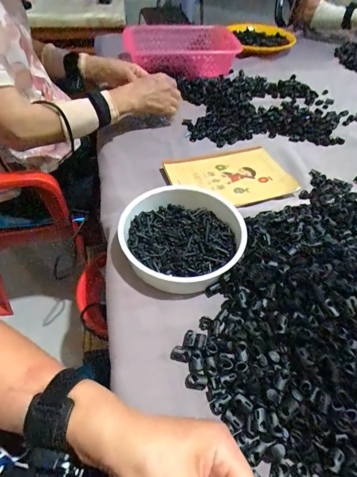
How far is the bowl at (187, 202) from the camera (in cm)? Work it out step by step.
Opposite edges: (117, 240), (247, 240)
Real size ≈ 17.4 cm
Size in the image = 247 - 117 = 130 px
Focal length ≈ 310 px
Depth = focal length · real size / size in the image = 310 · 17.4 / 130 = 41.5 cm
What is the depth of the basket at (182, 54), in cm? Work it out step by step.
Opposite edges: (124, 49), (242, 49)
Real size ≈ 31.6 cm
Size in the image = 242 - 124 = 118 px
Depth = focal length · real size / size in the image = 310 · 31.6 / 118 = 83.0 cm
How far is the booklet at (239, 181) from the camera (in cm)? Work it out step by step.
Opposite edges: (162, 164), (299, 188)
Real size ≈ 24.8 cm
Size in the image = √((299 - 162)² + (188 - 164)²) = 139 px
Depth = focal length · real size / size in the image = 310 · 24.8 / 139 = 55.3 cm
